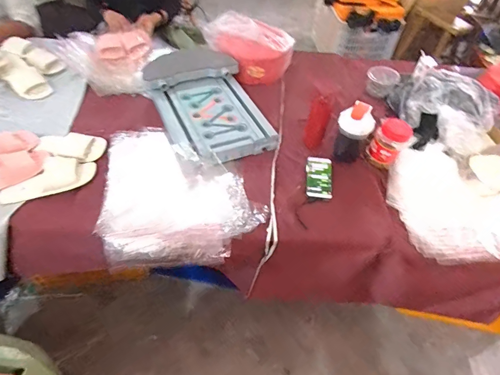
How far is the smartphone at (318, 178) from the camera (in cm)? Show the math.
Opposite edges: (318, 157), (318, 199)
Real size across the line of sight ≈ 12.7 cm
Size in the image = 199 − 157 = 42 px
Focal length ≈ 350 px
Depth = focal length × real size / size in the image = 350 × 12.7 / 42 = 105.8 cm
